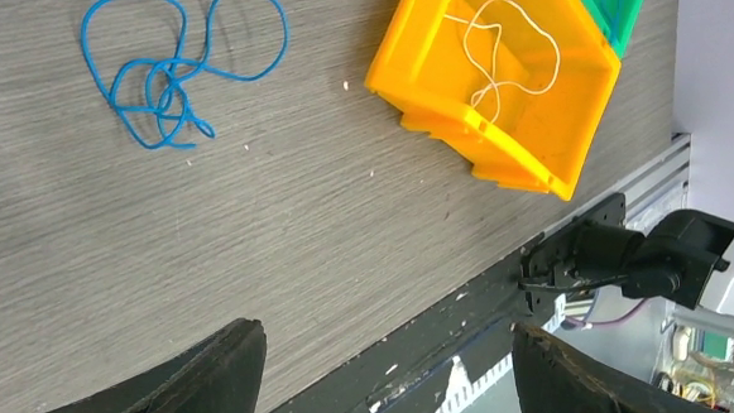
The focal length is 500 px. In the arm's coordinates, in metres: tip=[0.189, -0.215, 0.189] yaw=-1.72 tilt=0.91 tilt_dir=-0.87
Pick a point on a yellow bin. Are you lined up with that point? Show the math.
Yellow bin: at (412, 49)
Spot straight below the gripper: (185, 242)
Gap right in the image ≈ 0.129 m
Gap up in the image ≈ 0.109 m
Image right, in the arm's axes = (cos(yaw), sin(yaw)) = (cos(-1.72), sin(-1.72)) = (-0.149, -0.989)
Image up, in the arm's axes = (-sin(yaw), cos(yaw)) = (0.989, -0.149)
Move = gap right × image right + gap up × image up = 0.129 × (-0.149, -0.989) + 0.109 × (0.989, -0.149) = (0.089, -0.144) m
Target = tip + move = (0.189, -0.215) + (0.089, -0.144) = (0.278, -0.359) m
Distance to move = √(0.089² + (-0.144)²) = 0.169 m
Lined up (within 0.02 m)? 0.169 ≥ 0.02, so no
